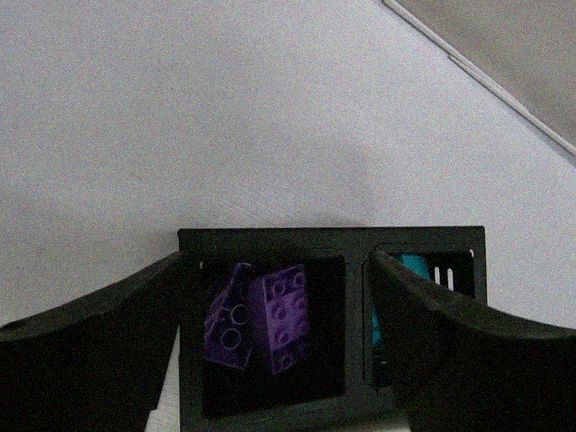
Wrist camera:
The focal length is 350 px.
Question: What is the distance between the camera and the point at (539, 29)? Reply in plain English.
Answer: It's roughly 34.3 centimetres from the lens.

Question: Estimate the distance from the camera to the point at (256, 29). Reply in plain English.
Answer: Around 31.8 centimetres.

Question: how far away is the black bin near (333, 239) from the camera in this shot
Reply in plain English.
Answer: 19.1 centimetres.

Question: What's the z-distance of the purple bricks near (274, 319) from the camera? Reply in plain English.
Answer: Approximately 19.7 centimetres.

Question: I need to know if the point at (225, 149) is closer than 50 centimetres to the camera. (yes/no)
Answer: yes

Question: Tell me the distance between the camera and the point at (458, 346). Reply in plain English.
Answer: 7.1 centimetres or so.

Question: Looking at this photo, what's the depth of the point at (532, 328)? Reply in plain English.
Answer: 6.8 centimetres or so.

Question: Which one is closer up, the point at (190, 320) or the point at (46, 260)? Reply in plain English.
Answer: The point at (190, 320) is in front.

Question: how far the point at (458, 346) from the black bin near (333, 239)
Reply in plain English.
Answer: Somewhere around 12.1 centimetres.

